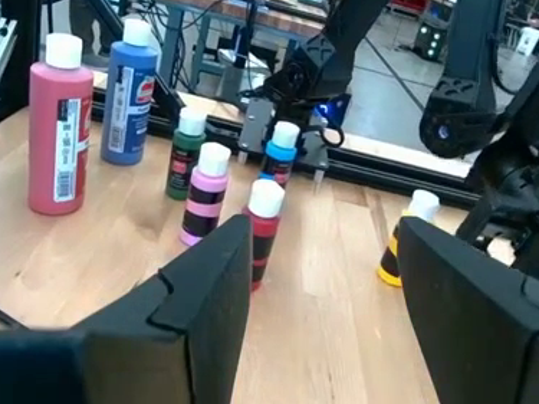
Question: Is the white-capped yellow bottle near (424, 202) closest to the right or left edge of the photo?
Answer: right

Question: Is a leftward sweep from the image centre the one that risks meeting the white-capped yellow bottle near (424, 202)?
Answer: no

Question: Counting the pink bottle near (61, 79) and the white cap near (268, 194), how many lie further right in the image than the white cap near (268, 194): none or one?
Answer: none

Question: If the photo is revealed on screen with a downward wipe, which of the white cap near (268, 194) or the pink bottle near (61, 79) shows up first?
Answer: the pink bottle

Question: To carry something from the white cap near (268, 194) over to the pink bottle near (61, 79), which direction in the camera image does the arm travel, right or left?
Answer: left

